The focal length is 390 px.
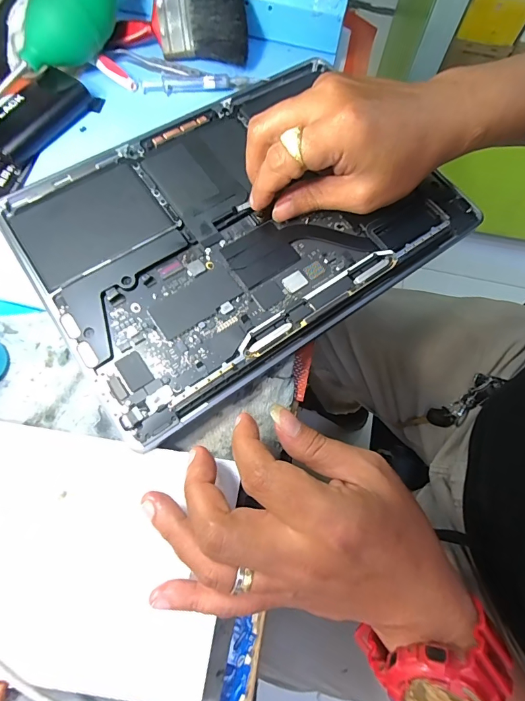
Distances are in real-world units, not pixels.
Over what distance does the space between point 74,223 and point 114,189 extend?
1.50 inches

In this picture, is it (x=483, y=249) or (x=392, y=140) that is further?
(x=483, y=249)

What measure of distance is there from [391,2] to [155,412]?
263.3 cm

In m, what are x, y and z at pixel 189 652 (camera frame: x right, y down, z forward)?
(-0.038, 0.161, 0.213)

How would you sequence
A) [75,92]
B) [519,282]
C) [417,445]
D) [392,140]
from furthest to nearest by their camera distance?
[519,282], [417,445], [75,92], [392,140]

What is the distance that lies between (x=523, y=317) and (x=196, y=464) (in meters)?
0.47

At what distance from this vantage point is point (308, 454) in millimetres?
220

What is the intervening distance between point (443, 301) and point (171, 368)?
43.3 cm

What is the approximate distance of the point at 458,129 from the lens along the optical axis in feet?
0.77

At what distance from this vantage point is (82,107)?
0.31 m

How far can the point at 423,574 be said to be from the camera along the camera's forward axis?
0.645ft

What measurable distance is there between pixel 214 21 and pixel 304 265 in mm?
231

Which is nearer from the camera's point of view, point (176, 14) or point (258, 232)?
point (258, 232)

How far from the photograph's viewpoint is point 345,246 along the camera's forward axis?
0.896 ft

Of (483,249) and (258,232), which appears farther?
(483,249)

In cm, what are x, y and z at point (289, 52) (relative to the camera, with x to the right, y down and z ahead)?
(2.5, -27.5, 34.6)

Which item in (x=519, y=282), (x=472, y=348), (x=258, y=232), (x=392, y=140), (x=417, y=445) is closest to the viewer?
(x=392, y=140)

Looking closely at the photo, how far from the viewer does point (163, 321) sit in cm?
25.1

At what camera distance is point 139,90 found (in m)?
0.32

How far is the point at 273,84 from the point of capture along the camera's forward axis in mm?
323

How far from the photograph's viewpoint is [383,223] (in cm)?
27.8

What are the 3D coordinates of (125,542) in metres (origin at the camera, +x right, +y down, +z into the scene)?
(-0.077, 0.108, 0.224)

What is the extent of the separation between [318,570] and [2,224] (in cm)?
29.8
